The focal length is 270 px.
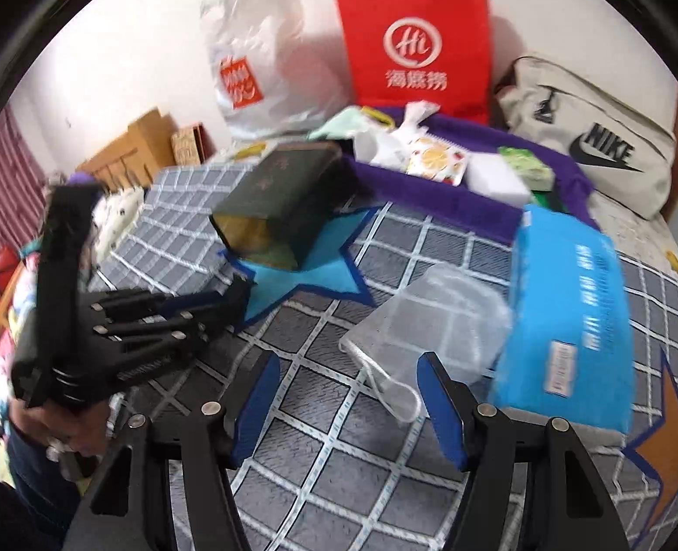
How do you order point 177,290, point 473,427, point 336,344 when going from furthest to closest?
point 177,290 > point 336,344 > point 473,427

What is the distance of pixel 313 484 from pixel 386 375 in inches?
3.26

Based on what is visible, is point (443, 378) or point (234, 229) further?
point (234, 229)

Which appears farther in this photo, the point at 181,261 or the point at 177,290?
the point at 181,261

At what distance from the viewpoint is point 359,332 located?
181 millimetres

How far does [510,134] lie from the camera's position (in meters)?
0.288

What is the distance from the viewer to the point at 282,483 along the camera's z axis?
0.405 ft

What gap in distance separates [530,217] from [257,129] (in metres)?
0.471

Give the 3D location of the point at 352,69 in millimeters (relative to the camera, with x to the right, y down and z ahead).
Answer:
(19, -349, 356)

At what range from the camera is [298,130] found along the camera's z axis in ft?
1.401

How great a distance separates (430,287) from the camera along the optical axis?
19.6 centimetres

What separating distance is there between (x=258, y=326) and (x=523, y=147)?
0.400m

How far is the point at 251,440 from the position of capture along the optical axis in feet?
0.239

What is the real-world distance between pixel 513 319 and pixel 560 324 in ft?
0.100

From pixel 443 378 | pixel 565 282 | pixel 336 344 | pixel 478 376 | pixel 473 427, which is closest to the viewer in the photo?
pixel 473 427

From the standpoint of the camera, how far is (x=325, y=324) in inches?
7.49

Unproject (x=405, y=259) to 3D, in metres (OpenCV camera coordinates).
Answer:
(0.055, -0.013, 0.217)

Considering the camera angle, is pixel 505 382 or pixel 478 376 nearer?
pixel 505 382

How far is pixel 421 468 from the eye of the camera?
11.7 cm

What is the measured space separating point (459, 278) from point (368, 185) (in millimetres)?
134

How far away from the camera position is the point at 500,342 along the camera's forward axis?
0.440 ft

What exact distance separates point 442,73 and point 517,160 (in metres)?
0.184

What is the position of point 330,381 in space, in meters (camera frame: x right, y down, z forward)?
(-0.006, 0.067, 0.161)
